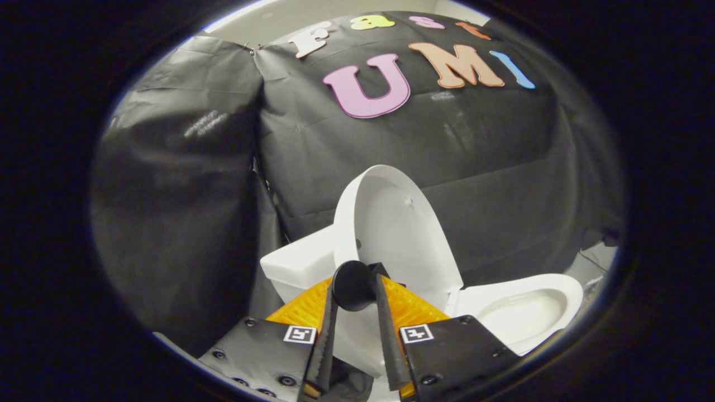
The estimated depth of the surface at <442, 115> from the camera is 0.492 m.
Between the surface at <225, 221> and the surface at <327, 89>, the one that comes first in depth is the surface at <225, 221>.
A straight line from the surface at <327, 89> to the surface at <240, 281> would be 0.793 m long.
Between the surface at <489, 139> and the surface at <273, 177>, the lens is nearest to the surface at <489, 139>.
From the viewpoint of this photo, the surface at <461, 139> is 0.504 m away.
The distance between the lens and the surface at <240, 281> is 0.400 m.
